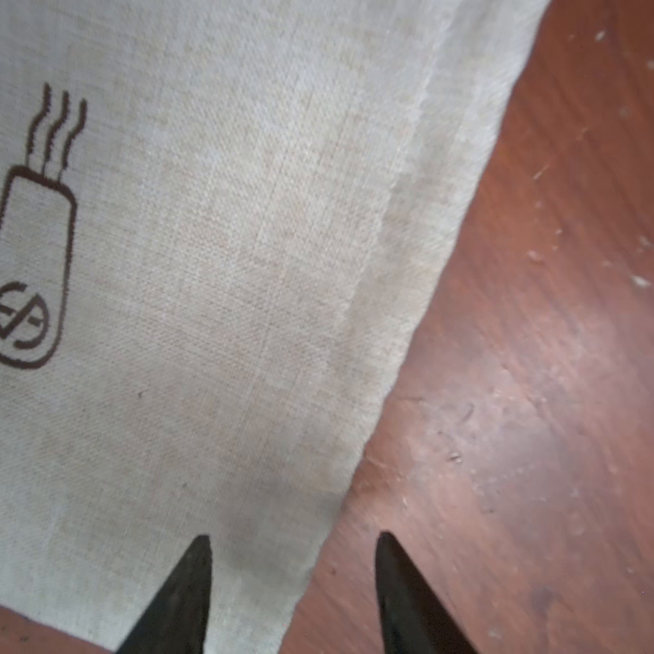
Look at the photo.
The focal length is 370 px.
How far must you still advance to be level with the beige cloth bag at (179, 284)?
3.6 cm

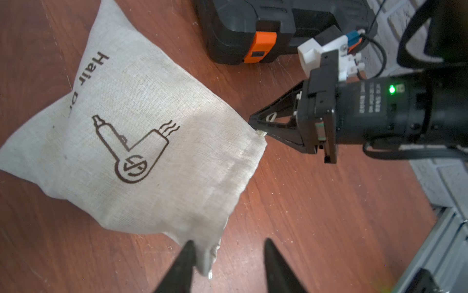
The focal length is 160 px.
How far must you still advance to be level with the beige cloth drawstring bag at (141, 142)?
9.9 cm

